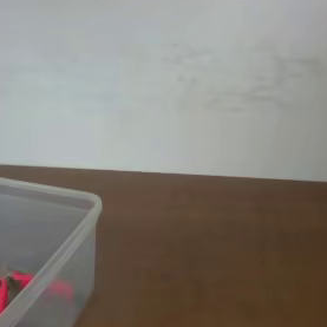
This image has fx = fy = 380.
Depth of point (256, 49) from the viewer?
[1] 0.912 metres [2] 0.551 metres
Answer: 2
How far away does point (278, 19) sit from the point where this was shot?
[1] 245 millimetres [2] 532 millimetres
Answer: 2
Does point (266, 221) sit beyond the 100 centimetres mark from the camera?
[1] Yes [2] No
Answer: 2
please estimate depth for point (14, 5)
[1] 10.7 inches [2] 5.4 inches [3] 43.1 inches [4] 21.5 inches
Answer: 4
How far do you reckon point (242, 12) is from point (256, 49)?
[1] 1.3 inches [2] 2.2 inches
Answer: 2
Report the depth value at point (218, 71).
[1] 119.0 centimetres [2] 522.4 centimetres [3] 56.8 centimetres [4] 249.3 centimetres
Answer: 3
